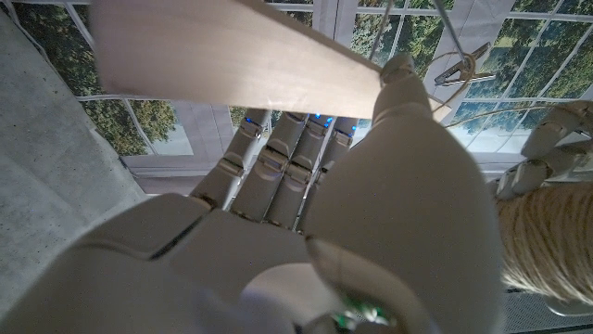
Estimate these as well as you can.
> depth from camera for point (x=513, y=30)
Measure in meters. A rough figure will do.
0.53
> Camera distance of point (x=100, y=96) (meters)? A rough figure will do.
0.56
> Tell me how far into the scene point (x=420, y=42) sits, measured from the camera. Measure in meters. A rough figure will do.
0.53
